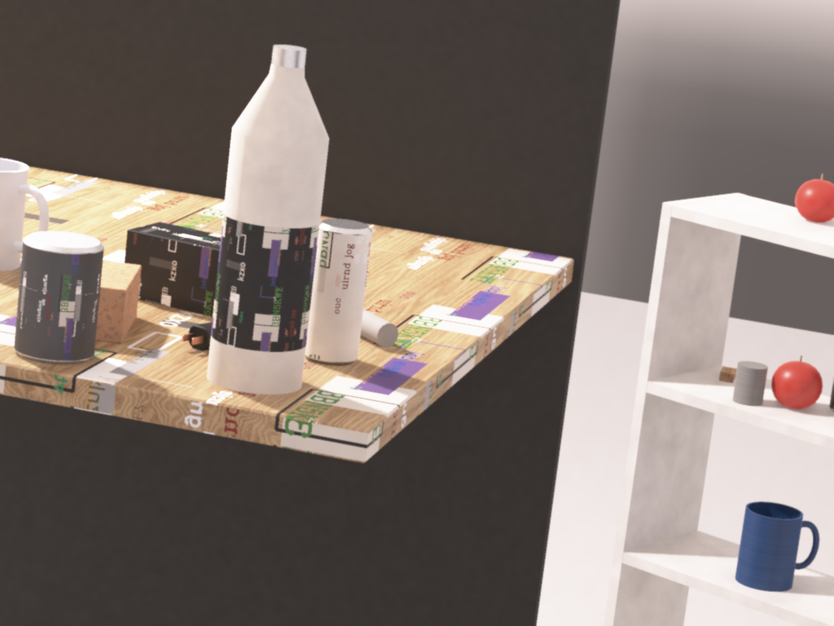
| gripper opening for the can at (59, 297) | 0.07 m |
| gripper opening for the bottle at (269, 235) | 0.09 m |
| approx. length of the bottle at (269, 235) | 0.32 m |
